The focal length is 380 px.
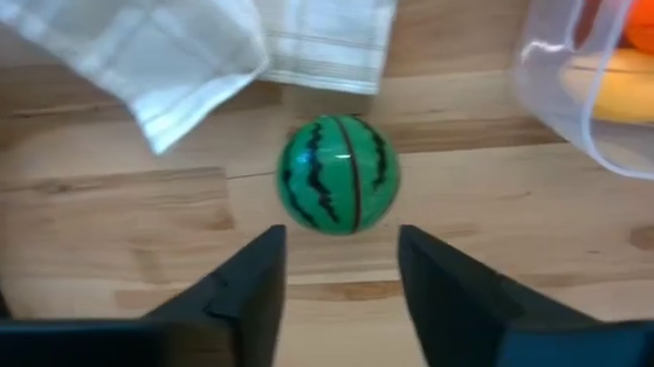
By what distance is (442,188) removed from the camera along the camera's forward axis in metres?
0.230

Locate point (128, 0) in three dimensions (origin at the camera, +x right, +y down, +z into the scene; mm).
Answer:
(-86, -79, 158)

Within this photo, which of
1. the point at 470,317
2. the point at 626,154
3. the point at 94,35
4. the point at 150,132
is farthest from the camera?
the point at 626,154

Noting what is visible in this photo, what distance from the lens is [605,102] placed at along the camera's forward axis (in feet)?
0.600

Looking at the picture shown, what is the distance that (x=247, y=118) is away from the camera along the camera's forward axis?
8.49 inches

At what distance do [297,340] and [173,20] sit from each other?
0.728 ft

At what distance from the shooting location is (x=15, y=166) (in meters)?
0.227

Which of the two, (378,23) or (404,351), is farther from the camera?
(404,351)

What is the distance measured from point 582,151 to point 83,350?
251 millimetres

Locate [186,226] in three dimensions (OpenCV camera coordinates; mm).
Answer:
(-91, 28, 242)

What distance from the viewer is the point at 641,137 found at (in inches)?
8.57

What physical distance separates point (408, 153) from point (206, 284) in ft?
0.564

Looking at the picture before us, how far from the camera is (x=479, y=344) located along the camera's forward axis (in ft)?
0.220

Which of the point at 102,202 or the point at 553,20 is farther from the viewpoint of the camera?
the point at 102,202

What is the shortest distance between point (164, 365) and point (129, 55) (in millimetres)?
179

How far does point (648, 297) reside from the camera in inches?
10.13

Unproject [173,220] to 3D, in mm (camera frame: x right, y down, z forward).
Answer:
(-99, 24, 240)

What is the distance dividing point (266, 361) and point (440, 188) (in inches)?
6.82

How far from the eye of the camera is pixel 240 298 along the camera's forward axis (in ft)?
0.210

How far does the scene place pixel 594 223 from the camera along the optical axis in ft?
0.780

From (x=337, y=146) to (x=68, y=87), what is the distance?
0.162m

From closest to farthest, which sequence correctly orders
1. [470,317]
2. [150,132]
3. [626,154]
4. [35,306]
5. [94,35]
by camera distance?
1. [470,317]
2. [94,35]
3. [150,132]
4. [626,154]
5. [35,306]

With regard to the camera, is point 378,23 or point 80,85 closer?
point 378,23
